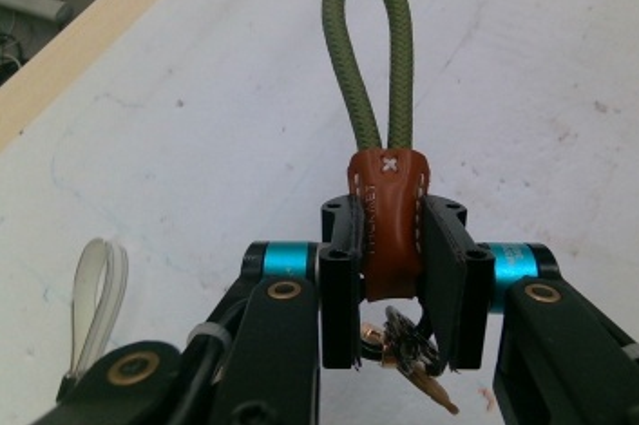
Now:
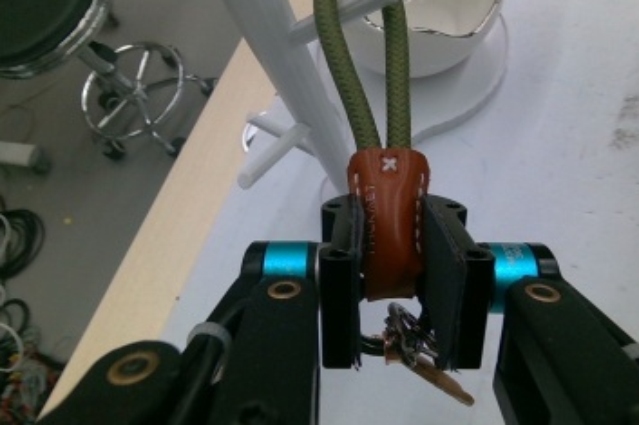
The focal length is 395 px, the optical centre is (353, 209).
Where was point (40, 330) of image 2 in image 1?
hidden
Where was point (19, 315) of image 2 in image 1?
hidden
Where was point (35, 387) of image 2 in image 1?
hidden
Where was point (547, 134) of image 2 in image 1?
out of view
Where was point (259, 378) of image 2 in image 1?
on the gripper
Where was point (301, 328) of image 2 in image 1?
on the gripper
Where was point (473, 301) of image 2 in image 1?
on the gripper
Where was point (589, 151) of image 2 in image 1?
out of view
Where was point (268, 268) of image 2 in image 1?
on the gripper
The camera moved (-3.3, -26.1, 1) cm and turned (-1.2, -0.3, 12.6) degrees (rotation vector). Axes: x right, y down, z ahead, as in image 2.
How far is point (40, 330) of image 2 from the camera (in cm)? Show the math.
In image 1: hidden, so can't triangulate
Estimated depth ≈ 105.9 cm
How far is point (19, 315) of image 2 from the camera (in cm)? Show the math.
In image 1: hidden, so can't triangulate
Estimated depth ≈ 107.7 cm
